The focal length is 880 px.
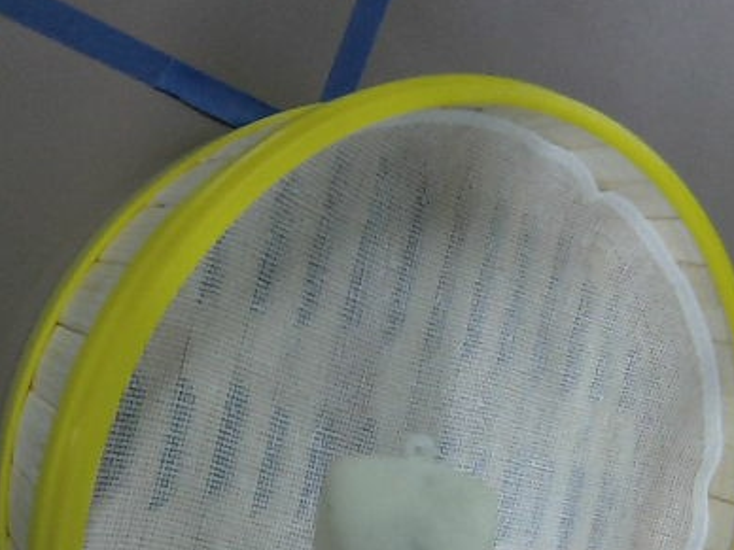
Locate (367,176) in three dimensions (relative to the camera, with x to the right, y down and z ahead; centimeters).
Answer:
(0.0, -2.5, 22.9)

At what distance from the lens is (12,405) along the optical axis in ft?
0.682

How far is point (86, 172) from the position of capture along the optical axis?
224mm

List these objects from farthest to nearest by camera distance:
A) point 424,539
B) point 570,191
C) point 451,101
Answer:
point 570,191 > point 451,101 > point 424,539

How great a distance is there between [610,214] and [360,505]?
0.146 meters

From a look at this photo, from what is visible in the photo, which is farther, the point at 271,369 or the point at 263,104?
the point at 263,104

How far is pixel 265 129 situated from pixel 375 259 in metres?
0.047

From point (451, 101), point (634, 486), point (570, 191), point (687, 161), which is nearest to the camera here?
point (451, 101)

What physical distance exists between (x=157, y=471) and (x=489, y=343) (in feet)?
0.349

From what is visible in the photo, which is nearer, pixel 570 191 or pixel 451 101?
pixel 451 101

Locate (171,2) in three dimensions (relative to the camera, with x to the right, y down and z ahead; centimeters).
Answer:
(-5.2, -7.2, 23.5)

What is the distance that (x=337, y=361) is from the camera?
0.236m

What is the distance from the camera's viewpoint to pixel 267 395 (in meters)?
0.225

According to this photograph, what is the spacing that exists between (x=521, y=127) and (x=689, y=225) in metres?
0.061

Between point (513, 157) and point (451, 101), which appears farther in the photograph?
point (513, 157)

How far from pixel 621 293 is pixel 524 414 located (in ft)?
0.164

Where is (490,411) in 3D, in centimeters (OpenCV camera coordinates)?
(3.8, 4.1, 26.5)

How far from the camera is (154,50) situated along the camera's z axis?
9.14 inches

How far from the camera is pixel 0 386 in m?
0.216

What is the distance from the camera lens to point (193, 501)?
0.214 metres

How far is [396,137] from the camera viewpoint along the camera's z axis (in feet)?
0.745

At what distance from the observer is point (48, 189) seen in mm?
220

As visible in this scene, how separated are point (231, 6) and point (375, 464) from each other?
0.464ft
